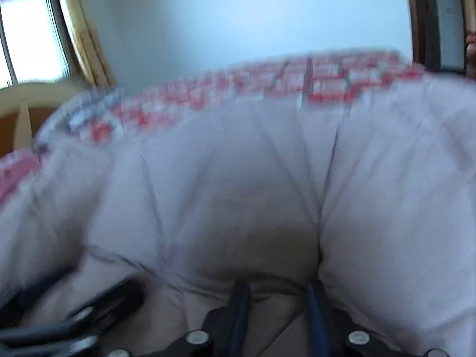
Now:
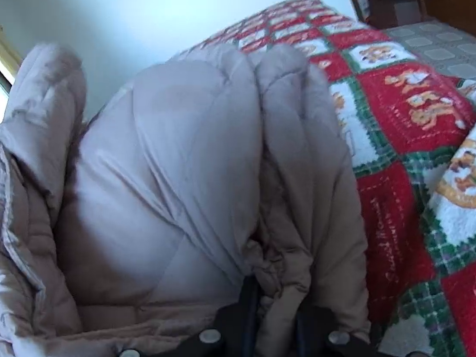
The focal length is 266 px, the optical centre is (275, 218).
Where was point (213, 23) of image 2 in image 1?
[278, 49]
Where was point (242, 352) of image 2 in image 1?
on the gripper
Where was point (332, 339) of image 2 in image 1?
on the gripper
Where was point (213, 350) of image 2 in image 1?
on the gripper
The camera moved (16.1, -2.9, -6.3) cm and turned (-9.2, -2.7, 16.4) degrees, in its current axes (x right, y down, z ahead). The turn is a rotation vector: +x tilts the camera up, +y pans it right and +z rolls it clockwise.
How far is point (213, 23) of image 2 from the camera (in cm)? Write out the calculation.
In image 1: (278, 49)
Lens distortion: too large to triangulate
Estimated depth ≈ 152.9 cm
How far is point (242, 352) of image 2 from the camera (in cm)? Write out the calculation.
In image 1: it moves with the camera, so can't triangulate
Estimated depth ≈ 7.3 cm
